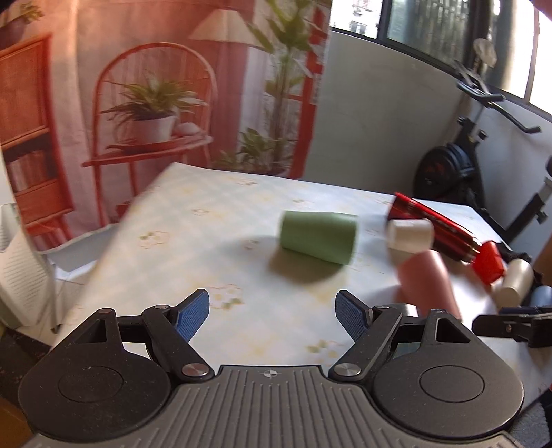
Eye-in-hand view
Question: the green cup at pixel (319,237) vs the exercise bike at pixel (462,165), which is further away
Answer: the exercise bike

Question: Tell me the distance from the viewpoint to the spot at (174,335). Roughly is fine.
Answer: 8 centimeters

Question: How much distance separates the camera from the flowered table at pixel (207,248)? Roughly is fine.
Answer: 35 centimeters

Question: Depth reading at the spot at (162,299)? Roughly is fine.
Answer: 27 centimeters

